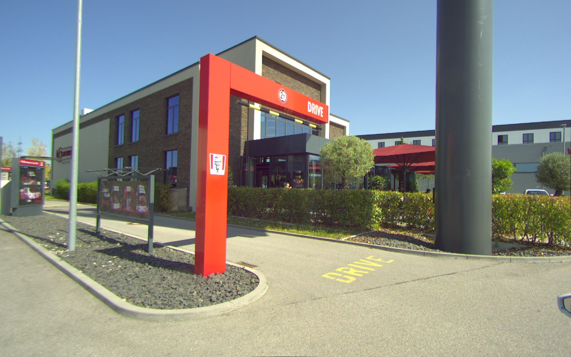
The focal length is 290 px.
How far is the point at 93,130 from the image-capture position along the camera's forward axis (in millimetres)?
23687

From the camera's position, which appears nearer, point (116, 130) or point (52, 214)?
point (52, 214)

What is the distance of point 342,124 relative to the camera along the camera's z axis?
2534cm

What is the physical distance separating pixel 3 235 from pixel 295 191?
312 inches

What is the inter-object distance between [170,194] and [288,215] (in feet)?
23.2

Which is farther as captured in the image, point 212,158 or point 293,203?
point 293,203

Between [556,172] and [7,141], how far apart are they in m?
76.0

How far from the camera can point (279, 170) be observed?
1912 centimetres

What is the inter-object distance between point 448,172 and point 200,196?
18.9 feet

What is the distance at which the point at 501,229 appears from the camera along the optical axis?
8.38m

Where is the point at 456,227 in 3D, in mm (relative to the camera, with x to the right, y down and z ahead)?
(3950, 1046, 6837)

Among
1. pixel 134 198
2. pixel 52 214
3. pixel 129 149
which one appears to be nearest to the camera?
pixel 134 198

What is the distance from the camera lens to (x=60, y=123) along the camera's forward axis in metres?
30.3

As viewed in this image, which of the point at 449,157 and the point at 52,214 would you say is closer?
the point at 449,157

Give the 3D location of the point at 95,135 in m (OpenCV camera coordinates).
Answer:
(-15.27, -3.45, 23.28)

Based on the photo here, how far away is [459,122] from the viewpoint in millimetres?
6877

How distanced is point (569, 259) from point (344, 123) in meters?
20.5

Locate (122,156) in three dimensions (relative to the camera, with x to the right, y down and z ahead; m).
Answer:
(-11.15, -1.56, 19.76)

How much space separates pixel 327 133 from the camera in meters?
23.5

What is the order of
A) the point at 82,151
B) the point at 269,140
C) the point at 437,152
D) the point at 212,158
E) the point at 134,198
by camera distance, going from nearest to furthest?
the point at 212,158
the point at 134,198
the point at 437,152
the point at 269,140
the point at 82,151

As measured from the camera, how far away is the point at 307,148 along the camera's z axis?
1407 centimetres

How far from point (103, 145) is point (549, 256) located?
83.9 ft

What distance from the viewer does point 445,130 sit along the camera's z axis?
7.05 metres
